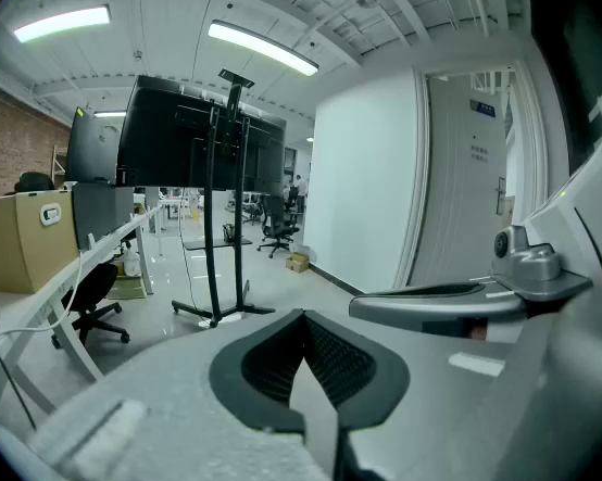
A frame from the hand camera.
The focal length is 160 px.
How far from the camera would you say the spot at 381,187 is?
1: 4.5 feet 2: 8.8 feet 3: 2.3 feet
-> 1: 4.5 feet
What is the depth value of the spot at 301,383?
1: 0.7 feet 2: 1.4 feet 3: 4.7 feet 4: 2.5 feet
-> 4: 2.5 feet
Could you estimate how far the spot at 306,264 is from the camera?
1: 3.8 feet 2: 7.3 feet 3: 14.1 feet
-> 2: 7.3 feet
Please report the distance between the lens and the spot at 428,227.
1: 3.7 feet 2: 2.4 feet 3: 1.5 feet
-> 1: 3.7 feet
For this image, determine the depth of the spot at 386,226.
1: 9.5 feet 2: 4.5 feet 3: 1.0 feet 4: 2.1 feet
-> 2: 4.5 feet
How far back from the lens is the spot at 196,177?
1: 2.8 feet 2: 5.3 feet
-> 1: 2.8 feet
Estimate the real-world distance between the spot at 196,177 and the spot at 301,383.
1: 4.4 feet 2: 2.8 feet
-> 1: 4.4 feet
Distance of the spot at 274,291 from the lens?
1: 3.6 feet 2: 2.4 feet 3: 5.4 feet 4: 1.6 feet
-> 3: 5.4 feet
